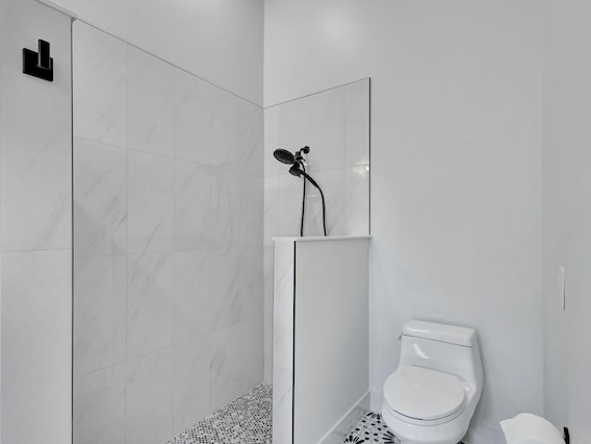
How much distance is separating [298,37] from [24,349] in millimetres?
2538

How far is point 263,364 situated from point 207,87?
2.12 metres

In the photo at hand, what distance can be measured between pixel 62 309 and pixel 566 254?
4.78 feet

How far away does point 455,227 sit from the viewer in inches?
76.6

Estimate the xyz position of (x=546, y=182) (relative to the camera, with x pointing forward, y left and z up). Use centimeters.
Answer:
(152, -113, 17)

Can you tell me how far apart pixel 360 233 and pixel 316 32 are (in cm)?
151

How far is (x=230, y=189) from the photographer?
2368 millimetres

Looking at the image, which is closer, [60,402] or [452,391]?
[60,402]

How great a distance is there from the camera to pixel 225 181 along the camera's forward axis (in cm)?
233

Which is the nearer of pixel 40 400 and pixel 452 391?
pixel 40 400

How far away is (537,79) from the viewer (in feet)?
5.64

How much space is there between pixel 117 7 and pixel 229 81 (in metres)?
0.83

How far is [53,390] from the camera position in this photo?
2.90 ft

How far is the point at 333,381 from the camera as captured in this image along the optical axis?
1.88m

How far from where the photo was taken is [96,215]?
1.61 m

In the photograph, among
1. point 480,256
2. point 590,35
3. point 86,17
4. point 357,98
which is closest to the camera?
point 590,35

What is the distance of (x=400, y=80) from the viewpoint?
83.6 inches

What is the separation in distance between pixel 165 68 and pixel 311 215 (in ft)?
4.38

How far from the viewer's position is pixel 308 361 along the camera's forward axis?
5.54 ft

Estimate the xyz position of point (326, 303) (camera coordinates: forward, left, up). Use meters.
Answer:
(1.83, -0.17, -0.45)

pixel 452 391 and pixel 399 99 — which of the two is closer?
pixel 452 391

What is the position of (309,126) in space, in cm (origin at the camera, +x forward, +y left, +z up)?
(248, -10, 71)

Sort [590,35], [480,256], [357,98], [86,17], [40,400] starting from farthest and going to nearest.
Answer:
[357,98] → [480,256] → [86,17] → [40,400] → [590,35]
